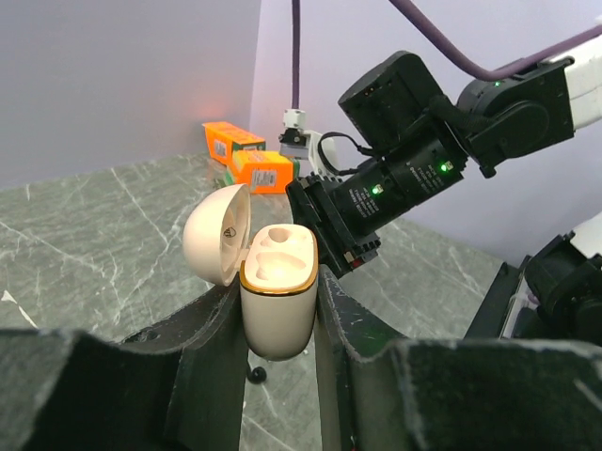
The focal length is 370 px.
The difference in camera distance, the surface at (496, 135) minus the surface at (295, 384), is -94mm.
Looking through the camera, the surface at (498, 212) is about 674mm away.
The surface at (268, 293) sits 97mm from the camera.
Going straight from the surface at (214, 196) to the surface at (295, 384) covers 300mm.
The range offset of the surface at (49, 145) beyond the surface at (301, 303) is 540mm.
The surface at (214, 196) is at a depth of 114mm.
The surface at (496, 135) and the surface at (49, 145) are 699mm apart.
